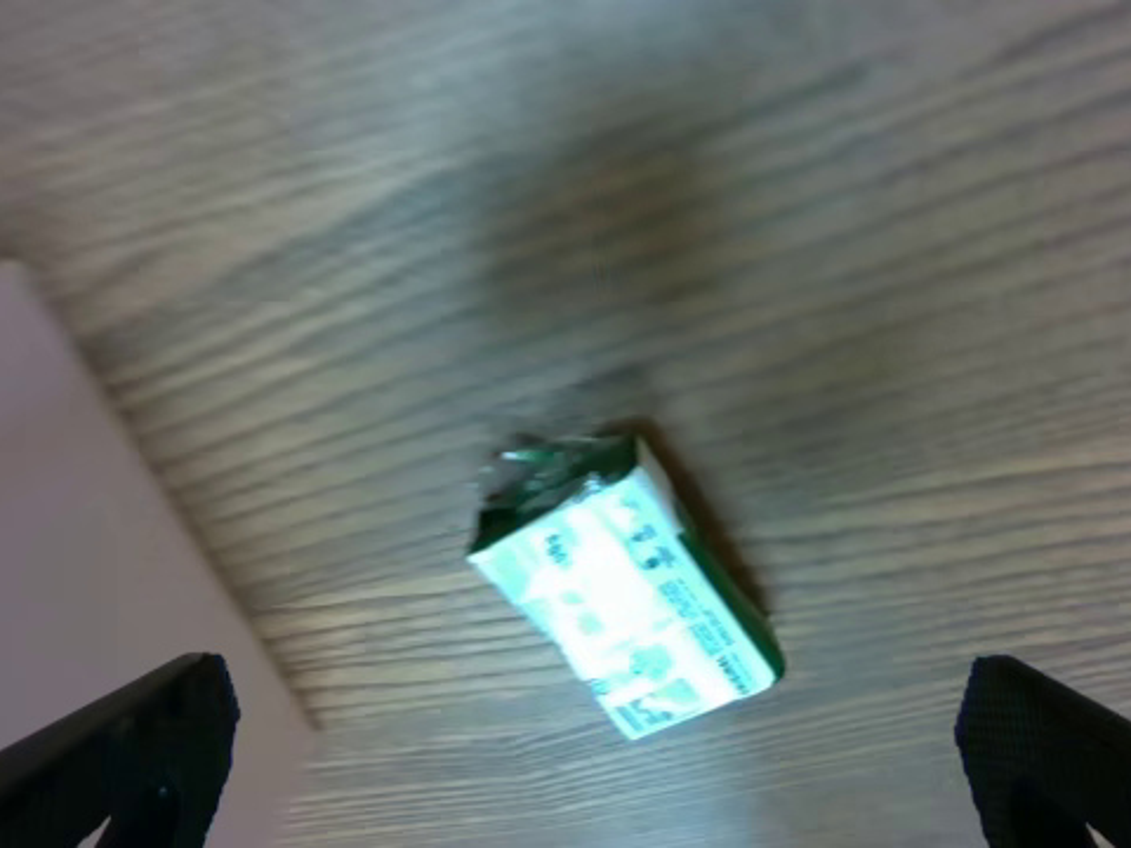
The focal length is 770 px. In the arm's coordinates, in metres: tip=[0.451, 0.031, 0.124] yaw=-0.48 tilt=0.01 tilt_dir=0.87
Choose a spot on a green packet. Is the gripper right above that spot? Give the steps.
Green packet: pixel (587, 552)
Where the gripper would land: (586, 349)
Gap right in the picture: about 0.001 m
Gap up in the picture: about -0.048 m
Picture right, in the arm's axes = (cos(yaw), sin(yaw)) = (cos(-0.48), sin(-0.48)) = (0.887, -0.462)
Picture up, in the arm's axes = (-sin(yaw), cos(yaw)) = (0.462, 0.887)
Move = gap right * picture right + gap up * picture up = 0.001 * (0.887, -0.462) + (-0.048) * (0.462, 0.887) = (-0.021, -0.043) m
New position = tip + move = (0.451, 0.031) + (-0.021, -0.043) = (0.430, -0.012) m
Length of the move = sqrt((-0.021)^2 + (-0.043)^2) = 0.048 m
Lined up (within 0.02 m)? 0.048 >= 0.02, so no
